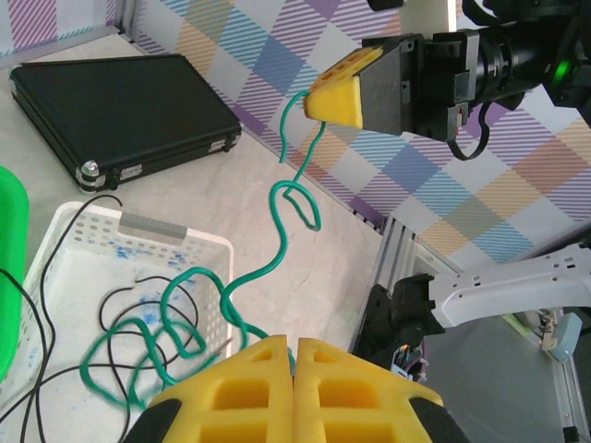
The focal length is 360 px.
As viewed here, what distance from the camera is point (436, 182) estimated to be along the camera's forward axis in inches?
30.03

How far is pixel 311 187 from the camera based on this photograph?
2.529 feet

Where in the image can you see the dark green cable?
(282,243)

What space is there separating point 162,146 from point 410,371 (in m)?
0.554

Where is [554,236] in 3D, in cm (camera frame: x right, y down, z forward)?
(54.3, 2.9, 73.8)

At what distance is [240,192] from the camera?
663 mm

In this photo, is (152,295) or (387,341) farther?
(387,341)

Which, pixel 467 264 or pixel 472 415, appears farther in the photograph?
pixel 467 264

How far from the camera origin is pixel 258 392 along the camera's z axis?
7.2 centimetres

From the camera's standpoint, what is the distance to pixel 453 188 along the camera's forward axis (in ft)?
2.484

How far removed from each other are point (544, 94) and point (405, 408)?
716 millimetres

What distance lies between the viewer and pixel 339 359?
78mm

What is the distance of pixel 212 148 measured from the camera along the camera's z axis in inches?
25.31

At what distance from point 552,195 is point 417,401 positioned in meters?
0.796

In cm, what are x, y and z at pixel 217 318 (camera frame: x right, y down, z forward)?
(-9.2, 12.2, 45.9)

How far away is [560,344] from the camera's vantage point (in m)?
0.809

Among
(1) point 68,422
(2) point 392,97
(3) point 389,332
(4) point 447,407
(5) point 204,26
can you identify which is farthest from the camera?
(5) point 204,26

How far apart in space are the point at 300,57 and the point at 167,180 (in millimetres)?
359
